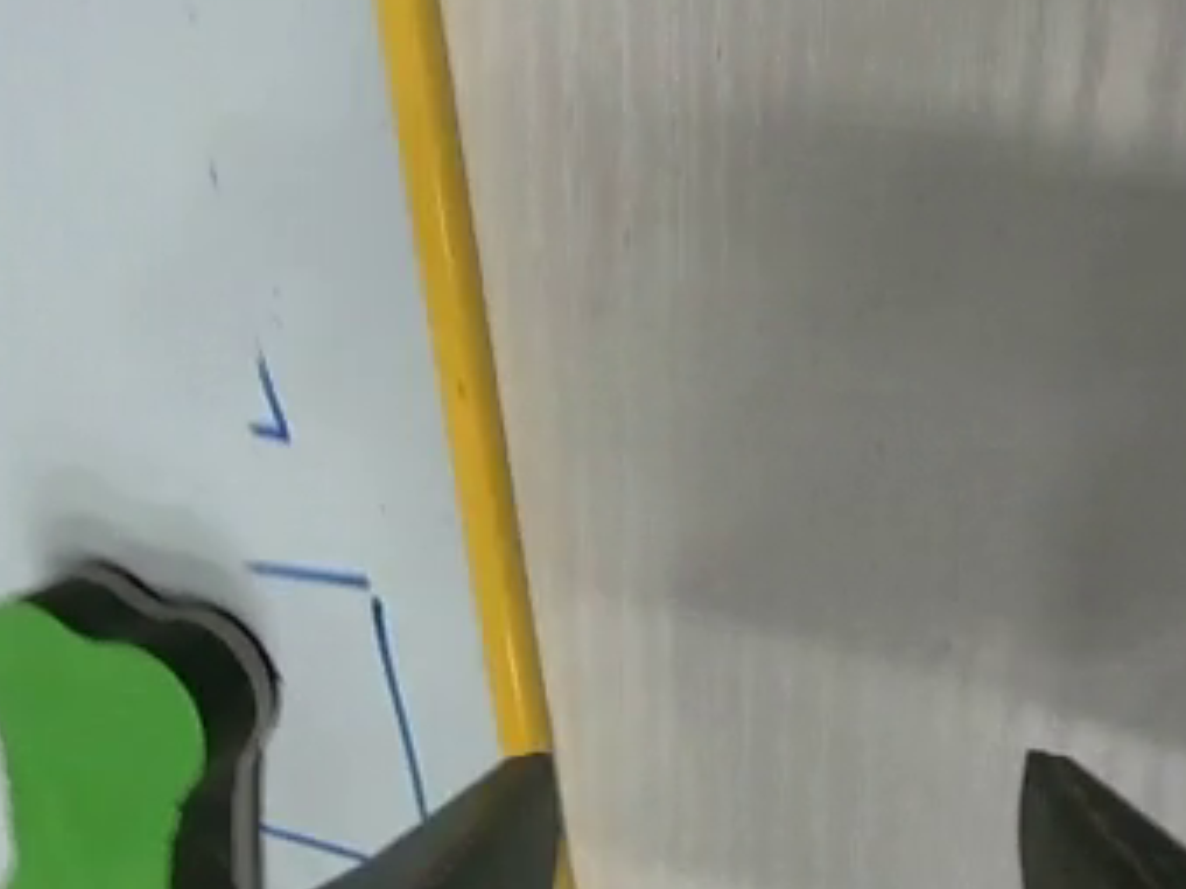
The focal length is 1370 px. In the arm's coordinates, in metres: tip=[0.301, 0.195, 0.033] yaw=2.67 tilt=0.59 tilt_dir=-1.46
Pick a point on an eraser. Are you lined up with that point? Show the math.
Eraser: at (92, 782)
Spot straight below the gripper: (858, 696)
Error right in the picture ≈ -0.112 m
Error up in the picture ≈ -0.023 m
Picture right, in the arm's axes = (cos(yaw), sin(yaw)) = (cos(2.67), sin(2.67)) = (-0.891, 0.454)
Picture up, in the arm's axes = (-sin(yaw), cos(yaw)) = (-0.454, -0.891)
Move = error right · picture right + error up · picture up = -0.112 · (-0.891, 0.454) + (-0.023) · (-0.454, -0.891) = (0.110, -0.030) m
Target = tip + move = (0.301, 0.195) + (0.110, -0.030) = (0.411, 0.165) m
Length of the move = √(0.110² + (-0.030)²) = 0.114 m
Lined up (within 0.02 m)? 0.114 ≥ 0.02, so no
